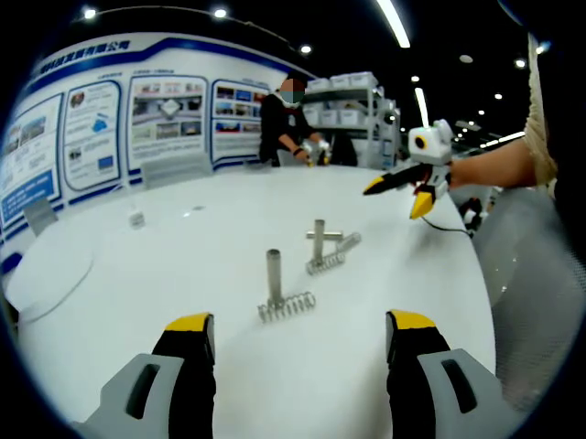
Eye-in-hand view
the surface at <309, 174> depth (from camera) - 103.3 cm.
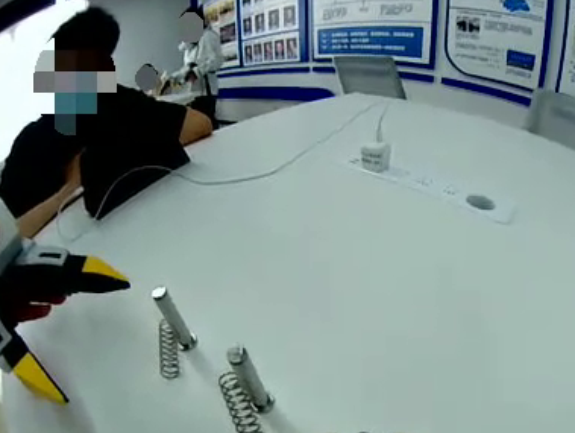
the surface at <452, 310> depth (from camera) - 22.2 cm.
